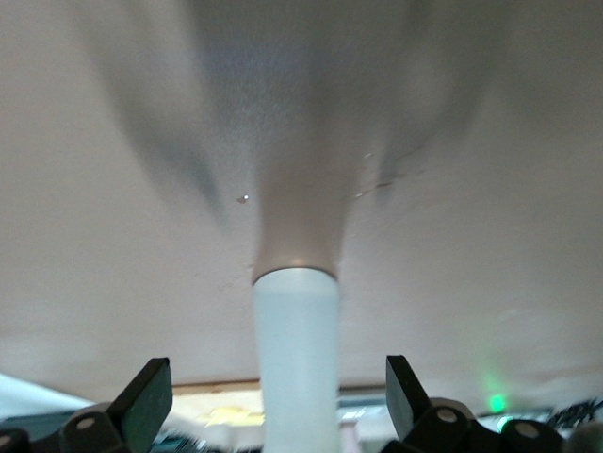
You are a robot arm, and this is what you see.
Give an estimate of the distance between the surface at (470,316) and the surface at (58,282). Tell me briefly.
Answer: Roughly 15.5 inches in a straight line.
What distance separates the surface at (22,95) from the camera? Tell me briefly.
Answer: Roughly 5.9 inches from the viewpoint.
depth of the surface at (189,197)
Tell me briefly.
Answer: Roughly 8.2 inches from the viewpoint.
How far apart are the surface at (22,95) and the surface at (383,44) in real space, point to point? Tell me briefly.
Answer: The distance is about 5.8 inches.
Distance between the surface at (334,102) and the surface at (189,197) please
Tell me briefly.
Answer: About 3.9 inches, straight-line.
